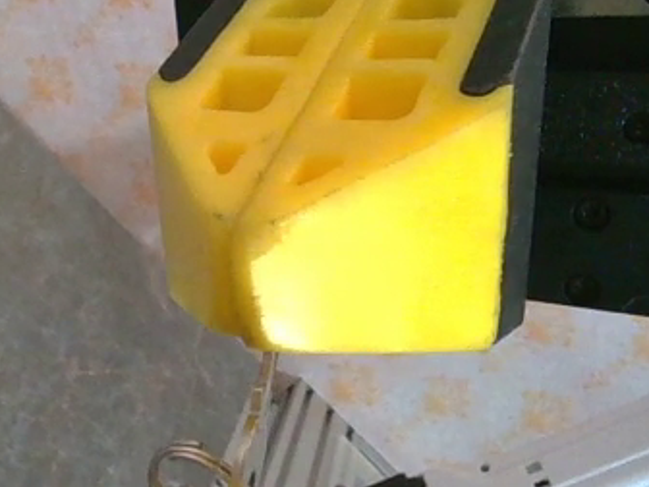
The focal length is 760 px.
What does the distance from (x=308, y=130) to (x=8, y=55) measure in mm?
720

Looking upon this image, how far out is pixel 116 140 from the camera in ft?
2.395

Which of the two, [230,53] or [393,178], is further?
[230,53]

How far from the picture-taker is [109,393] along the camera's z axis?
0.534 meters

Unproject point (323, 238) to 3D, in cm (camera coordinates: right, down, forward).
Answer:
(0.0, 0.0, 8.3)

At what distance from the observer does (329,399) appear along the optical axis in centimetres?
78.8

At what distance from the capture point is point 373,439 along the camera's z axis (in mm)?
794

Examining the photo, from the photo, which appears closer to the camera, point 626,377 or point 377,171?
point 377,171

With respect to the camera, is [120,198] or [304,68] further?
[120,198]

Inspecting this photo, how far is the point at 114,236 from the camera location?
0.687 meters

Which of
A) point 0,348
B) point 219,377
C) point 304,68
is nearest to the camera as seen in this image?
point 304,68

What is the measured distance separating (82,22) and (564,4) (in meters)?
0.644

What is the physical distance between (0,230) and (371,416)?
416mm

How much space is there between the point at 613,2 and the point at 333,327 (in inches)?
3.48

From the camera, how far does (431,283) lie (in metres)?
0.093

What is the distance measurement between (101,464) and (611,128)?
1.395 feet

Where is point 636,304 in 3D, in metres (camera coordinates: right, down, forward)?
(0.056, 0.011, 0.145)

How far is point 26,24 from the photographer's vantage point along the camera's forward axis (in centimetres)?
70.8

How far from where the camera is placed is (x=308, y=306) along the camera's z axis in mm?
85

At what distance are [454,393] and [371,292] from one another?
70.2 centimetres

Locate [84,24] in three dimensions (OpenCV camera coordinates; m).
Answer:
(-0.228, -0.208, 0.701)

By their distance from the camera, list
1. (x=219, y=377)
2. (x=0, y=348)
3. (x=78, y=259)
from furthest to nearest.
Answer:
1. (x=219, y=377)
2. (x=78, y=259)
3. (x=0, y=348)

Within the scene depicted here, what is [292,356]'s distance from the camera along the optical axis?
77.8 centimetres
